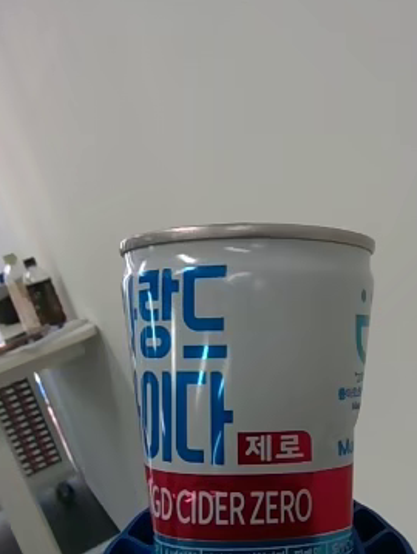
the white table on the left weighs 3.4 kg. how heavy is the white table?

the white table weighs 3.4 kg.

Depth of pixel 10,403 minus depth of pixel 388,408 (centimeters)?

283.2

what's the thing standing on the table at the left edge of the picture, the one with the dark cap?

it's a bottle with a dark drink or label.

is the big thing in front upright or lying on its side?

standing upright

Range to the can at 249,456 (centimeters)?

10.1

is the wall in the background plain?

yes, the wall is plain with nothing on it.

I'd like to know the distance between pixel 162,155 and the can at 249,456. In centimeters, please.

66.0

